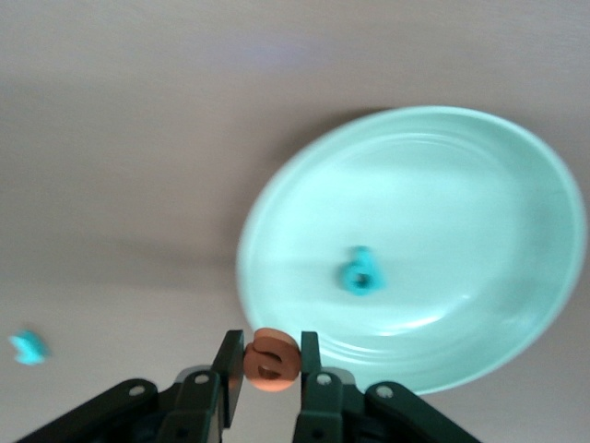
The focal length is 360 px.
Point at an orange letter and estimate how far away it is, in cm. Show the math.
Pixel: (271, 360)
Edge pixels: (266, 391), (278, 330)
Size in the image = sqrt((278 - 266)^2 + (391 - 330)^2) = 62 px
Physical size ≈ 2.8 cm
Distance = focal length * physical size / size in the image = 360 * 2.8 / 62 = 16.3 cm
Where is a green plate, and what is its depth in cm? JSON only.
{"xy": [478, 184], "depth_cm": 20.6}
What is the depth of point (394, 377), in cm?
25.9
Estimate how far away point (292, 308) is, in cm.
24.4
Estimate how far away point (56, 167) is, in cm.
21.3
